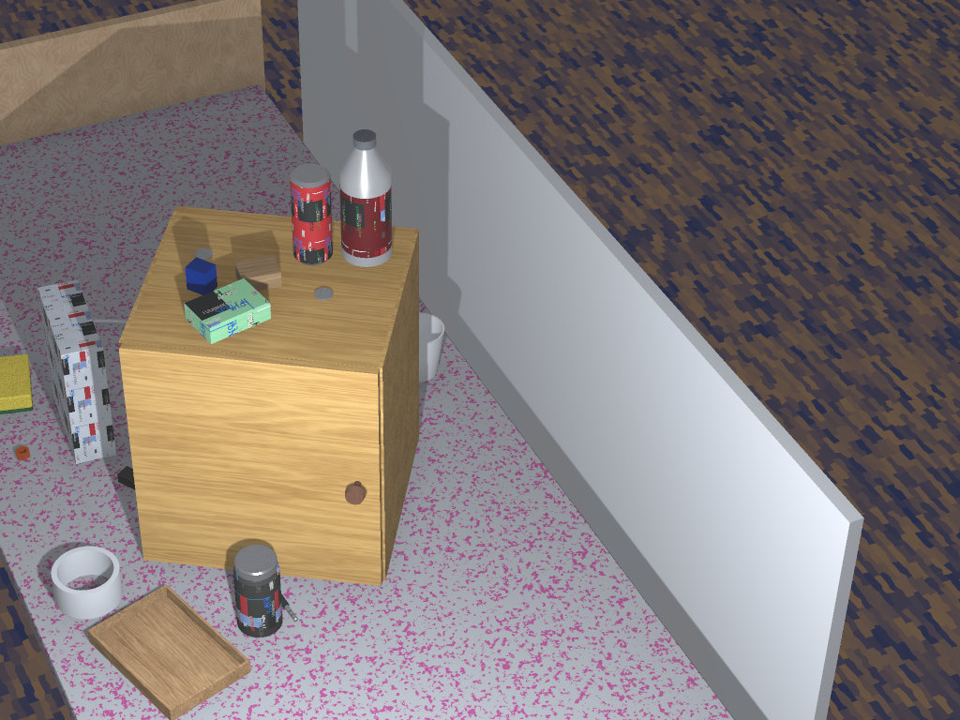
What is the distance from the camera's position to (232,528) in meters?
2.87

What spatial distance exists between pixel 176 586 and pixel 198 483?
169mm

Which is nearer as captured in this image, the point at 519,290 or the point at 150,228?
the point at 519,290

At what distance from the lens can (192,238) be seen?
2869 millimetres

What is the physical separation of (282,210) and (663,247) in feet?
4.35

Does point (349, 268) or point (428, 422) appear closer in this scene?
point (349, 268)

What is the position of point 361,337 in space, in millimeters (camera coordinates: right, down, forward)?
(-152, -30, 2713)

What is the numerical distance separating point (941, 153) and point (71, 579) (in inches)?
109.01

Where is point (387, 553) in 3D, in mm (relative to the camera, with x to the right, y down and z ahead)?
(-127, 266, 2905)

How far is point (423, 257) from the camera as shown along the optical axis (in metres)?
3.59

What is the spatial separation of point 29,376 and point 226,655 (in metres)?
0.64

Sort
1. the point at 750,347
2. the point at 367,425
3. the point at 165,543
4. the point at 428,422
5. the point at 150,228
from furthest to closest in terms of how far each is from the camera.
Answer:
the point at 750,347 → the point at 150,228 → the point at 428,422 → the point at 165,543 → the point at 367,425

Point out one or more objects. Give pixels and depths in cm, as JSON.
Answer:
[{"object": "box", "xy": [227, 310], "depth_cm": 270.5}]

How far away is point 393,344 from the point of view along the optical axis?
9.011 ft

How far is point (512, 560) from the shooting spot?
9.667ft

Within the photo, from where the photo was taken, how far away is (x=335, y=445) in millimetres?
2743

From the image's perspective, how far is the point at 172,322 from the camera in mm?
2728

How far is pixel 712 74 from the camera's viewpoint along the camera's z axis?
5.23 m
